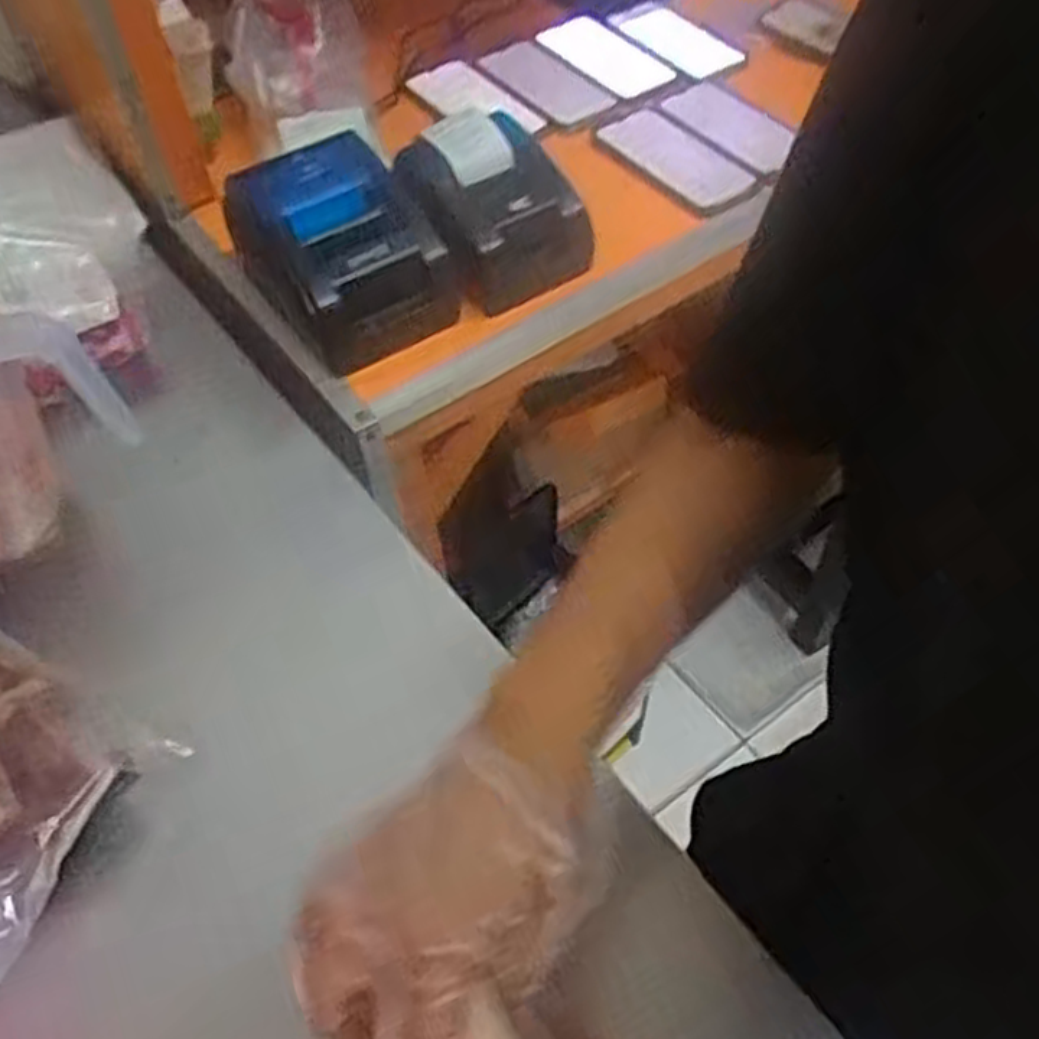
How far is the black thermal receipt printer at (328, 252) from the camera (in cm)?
83.2
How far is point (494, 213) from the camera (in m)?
0.824
